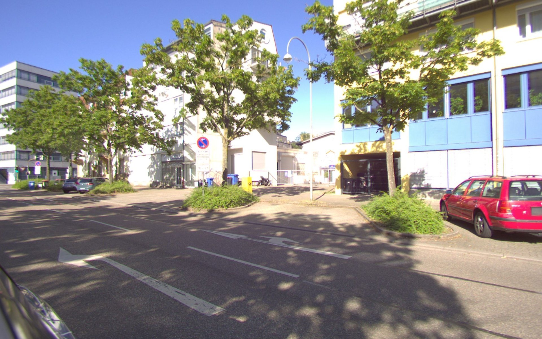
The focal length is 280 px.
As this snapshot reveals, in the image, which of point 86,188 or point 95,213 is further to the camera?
point 86,188

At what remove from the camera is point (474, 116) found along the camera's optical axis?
13733 mm

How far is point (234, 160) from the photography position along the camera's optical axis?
32691mm

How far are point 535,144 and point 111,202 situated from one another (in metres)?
22.7

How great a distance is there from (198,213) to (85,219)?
4177 mm

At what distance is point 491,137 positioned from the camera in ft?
43.7

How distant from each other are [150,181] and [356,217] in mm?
29428

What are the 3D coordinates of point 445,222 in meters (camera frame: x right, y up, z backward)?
(4.52, -1.31, -7.10)

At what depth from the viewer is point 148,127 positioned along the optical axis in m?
28.4

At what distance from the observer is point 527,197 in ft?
20.2

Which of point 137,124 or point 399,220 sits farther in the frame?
point 137,124

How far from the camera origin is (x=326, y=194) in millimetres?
18175

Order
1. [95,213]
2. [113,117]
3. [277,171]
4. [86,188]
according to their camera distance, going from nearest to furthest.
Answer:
1. [95,213]
2. [113,117]
3. [86,188]
4. [277,171]

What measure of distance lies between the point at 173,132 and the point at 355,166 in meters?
20.4

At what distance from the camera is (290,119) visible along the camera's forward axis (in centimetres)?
1547

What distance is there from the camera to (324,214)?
11.1m

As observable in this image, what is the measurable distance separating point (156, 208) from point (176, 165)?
15.6 m

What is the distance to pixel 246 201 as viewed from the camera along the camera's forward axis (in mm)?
14536

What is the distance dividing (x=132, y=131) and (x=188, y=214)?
47.9ft

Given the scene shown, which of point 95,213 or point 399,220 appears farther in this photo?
point 95,213

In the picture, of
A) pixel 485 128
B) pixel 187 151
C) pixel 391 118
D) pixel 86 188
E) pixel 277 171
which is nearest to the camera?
pixel 391 118

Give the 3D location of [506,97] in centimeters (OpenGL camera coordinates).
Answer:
(1105, 320, -1298)

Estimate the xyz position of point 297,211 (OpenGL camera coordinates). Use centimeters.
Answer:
(132, -178, -1213)
